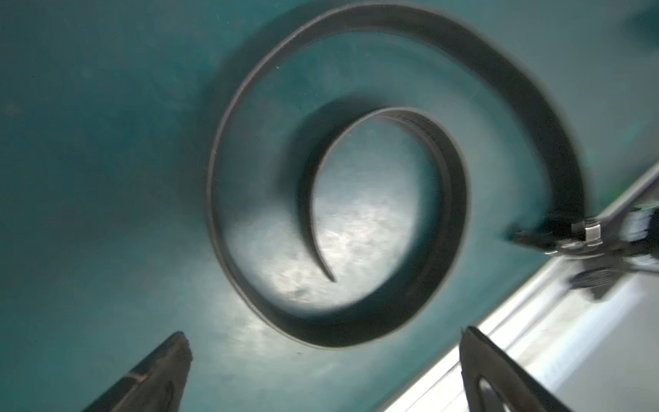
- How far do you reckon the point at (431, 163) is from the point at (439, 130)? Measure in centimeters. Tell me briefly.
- That's roughly 2.7 cm.
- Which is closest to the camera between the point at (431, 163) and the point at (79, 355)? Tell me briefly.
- The point at (79, 355) is closest.
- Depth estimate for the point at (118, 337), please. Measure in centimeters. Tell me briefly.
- It's about 16.0 cm away.
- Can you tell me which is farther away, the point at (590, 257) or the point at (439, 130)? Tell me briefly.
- Looks like the point at (590, 257).
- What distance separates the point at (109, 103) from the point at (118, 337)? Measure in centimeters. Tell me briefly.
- Approximately 13.9 cm.
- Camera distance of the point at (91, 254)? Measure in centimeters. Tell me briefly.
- It's 15.2 cm away.
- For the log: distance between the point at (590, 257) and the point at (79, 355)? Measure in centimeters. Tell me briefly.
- Somewhere around 46.8 cm.
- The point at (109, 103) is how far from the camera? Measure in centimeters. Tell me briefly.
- Roughly 14.9 cm.
